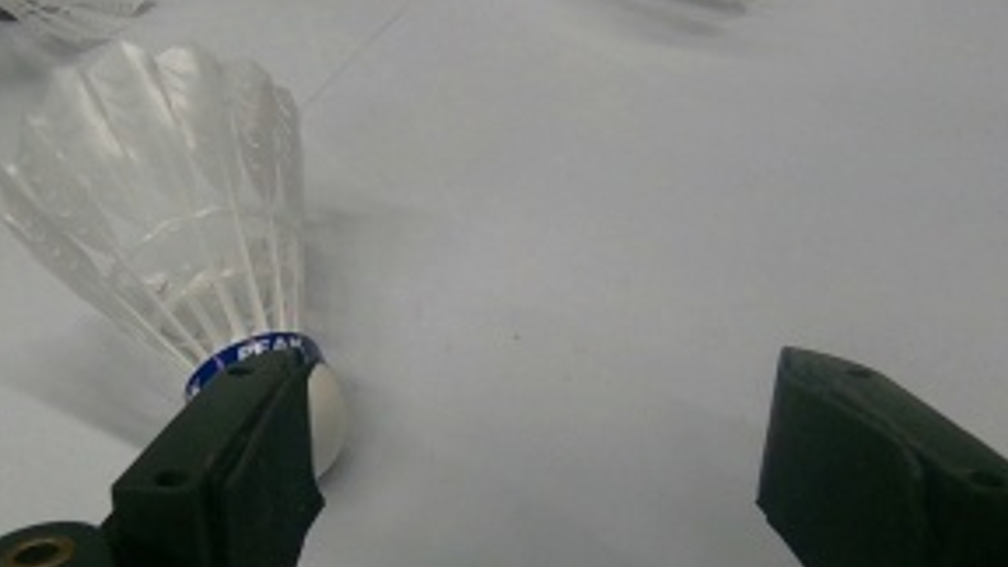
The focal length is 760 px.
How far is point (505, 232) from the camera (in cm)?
17.8
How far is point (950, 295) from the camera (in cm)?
15.0
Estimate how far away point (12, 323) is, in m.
0.184
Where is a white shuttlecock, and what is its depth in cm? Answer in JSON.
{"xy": [152, 180], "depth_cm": 13.6}
